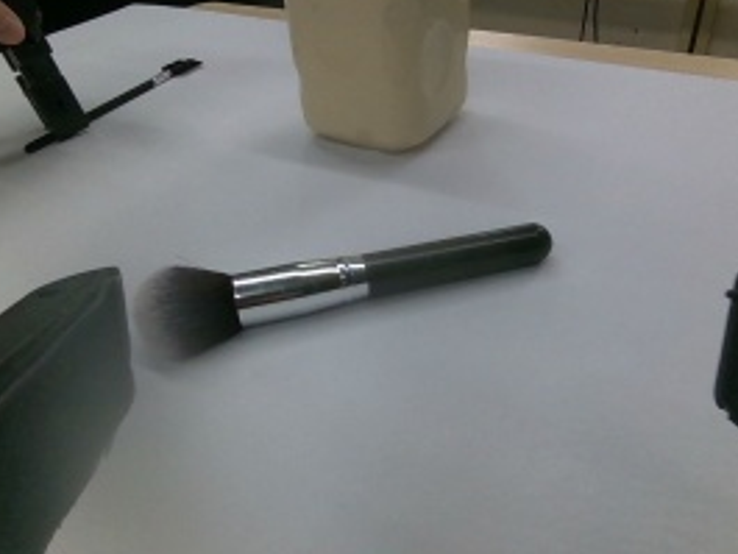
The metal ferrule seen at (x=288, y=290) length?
1.9 inches

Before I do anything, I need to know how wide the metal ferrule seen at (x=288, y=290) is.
0.7 inches

